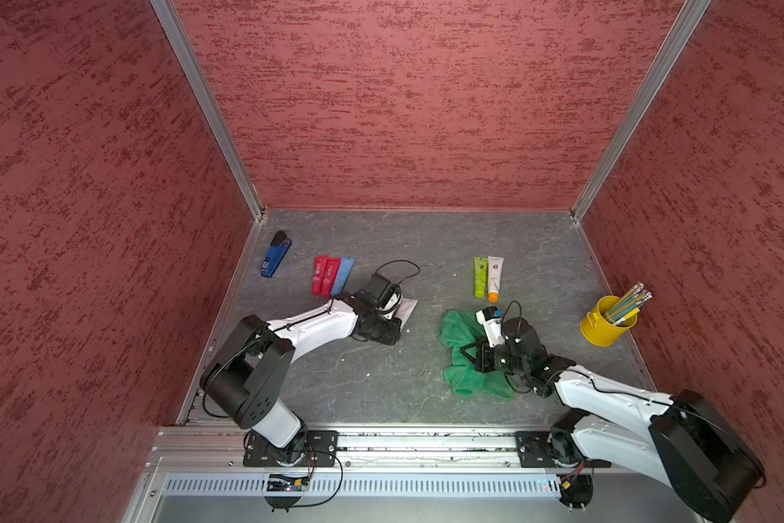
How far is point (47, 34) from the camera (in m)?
0.528
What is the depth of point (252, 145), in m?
1.057
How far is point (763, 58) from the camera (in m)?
0.630
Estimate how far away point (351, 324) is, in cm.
62.6
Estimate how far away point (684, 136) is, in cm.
80.5
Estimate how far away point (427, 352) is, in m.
0.901
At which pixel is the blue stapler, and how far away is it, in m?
(280, 245), 1.125 m
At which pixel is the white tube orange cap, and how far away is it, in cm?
(495, 263), 106.9 cm
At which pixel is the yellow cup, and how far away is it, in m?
(595, 329), 0.869 m
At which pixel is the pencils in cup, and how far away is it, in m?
(628, 306), 0.840 m
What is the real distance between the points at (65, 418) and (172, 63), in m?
0.773
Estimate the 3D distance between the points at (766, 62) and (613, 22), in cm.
30.7
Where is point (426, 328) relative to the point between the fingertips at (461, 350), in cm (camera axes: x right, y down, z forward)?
-8.5, -3.8, 7.6
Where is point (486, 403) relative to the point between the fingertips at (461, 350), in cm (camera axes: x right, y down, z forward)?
5.3, 11.5, -4.6
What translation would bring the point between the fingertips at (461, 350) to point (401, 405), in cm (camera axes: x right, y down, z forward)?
-15.7, 11.6, -5.0
